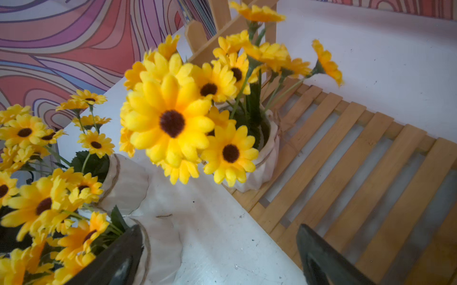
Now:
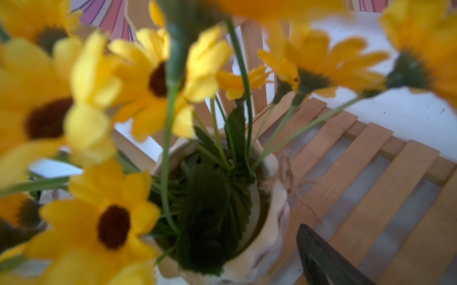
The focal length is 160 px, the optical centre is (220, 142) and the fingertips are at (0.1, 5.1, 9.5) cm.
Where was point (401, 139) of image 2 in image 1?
[347, 101]
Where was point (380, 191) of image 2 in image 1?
[331, 133]
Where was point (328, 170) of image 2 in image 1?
[302, 125]
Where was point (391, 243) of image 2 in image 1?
[334, 160]
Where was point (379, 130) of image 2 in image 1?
[335, 97]
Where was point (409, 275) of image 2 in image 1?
[341, 172]
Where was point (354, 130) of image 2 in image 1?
[319, 98]
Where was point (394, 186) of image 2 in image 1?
[339, 130]
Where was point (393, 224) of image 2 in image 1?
[336, 150]
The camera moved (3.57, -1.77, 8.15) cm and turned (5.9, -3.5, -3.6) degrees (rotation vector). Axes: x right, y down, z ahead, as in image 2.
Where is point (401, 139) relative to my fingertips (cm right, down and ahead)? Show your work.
Same point in image 1: (347, 101)
Lens distortion: small
Without the rotation = (347, 101) rotated by (-5.9, 3.5, 3.6) degrees = (363, 125)
Disparity in x = 363 − 401 = -38 px
Pixels from centre = 363 − 220 = 143 px
Depth = (focal length × move right − pixels from centre × move ahead) ÷ disparity = (160 × 3.57 − 143 × 8.15) ÷ (-38) = (571.2 − 1165.45) ÷ (-38) = -594.25 ÷ (-38) = 15.6 cm
Right of the camera = (x − centre x) × depth ÷ focal length = (401 − 220) × 15.6 ÷ 160 = 17.6 cm
Down from the camera = (y − centre y) × depth ÷ focal length = (139 − 142) × 15.6 ÷ 160 = -0.3 cm
Offset = (right, down, depth) − fingertips = (17.6, -0.3, 15.6) − (0.1, 5.1, 9.5) = (17.5, -5.4, 6.1) cm
Between the fingers? no
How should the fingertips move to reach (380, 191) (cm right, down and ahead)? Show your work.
Same point in image 1: (331, 133)
Lens distortion: small
Without the rotation = (331, 133) rotated by (-5.9, 3.5, 3.6) degrees = (346, 157)
Disparity in x = 346 − 380 = -34 px
Pixels from centre = 346 − 220 = 126 px
Depth = (focal length × move right − pixels from centre × move ahead) ÷ disparity = (160 × 3.57 − 126 × 8.15) ÷ (-34) = (571.2 − 1026.9) ÷ (-34) = -455.7 ÷ (-34) = 13.4 cm
Right of the camera ≈ 13.4 cm
Down from the camera ≈ 3.9 cm
Offset = (right, down, depth) − fingertips = (13.4, 3.9, 13.4) − (0.1, 5.1, 9.5) = (13.3, -1.2, 3.9) cm
Between the fingers? no
